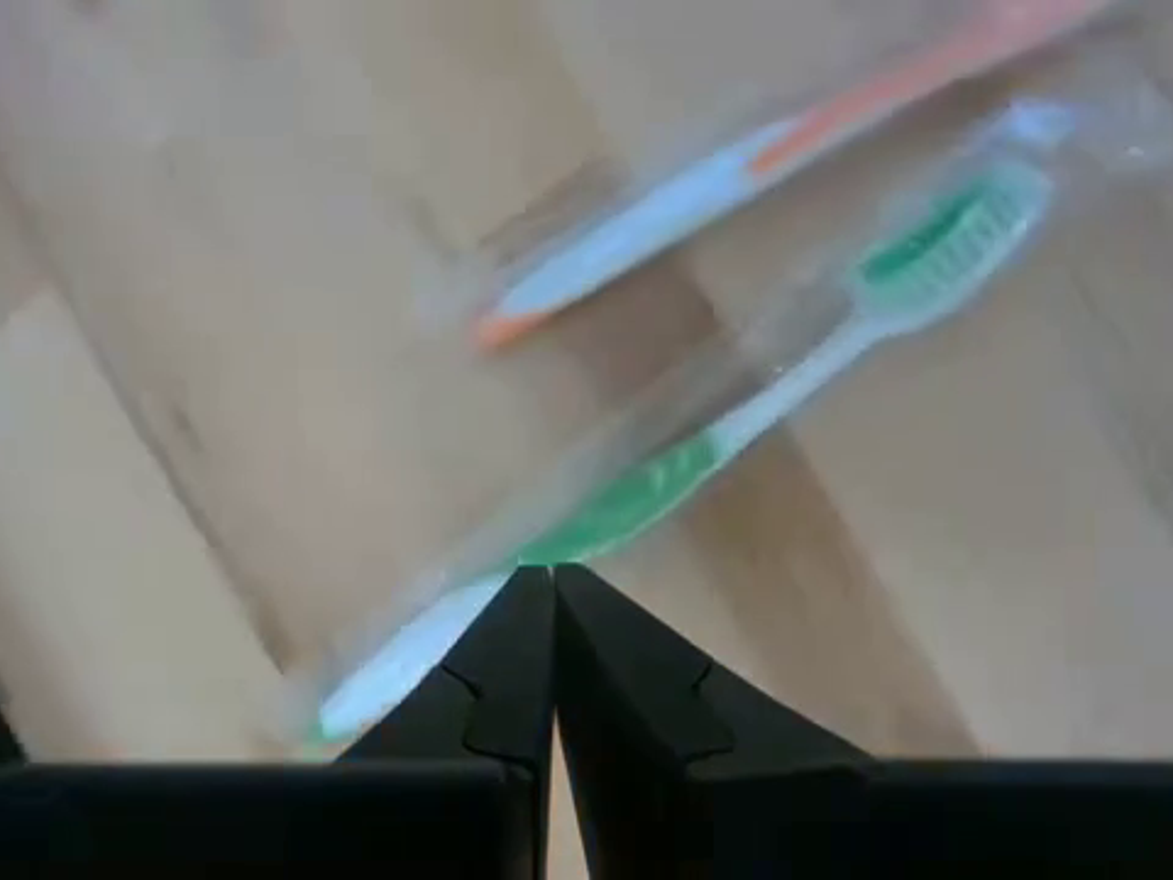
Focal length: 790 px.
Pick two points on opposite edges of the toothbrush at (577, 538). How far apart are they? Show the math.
Actual span ≈ 18.3 cm
Opposite edges: (315, 739), (1048, 177)
Apparent span = √((1048 - 315)² + (739 - 177)²) = 924 px
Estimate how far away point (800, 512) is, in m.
0.15
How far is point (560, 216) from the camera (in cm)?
15.2
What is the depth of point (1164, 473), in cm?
12.8
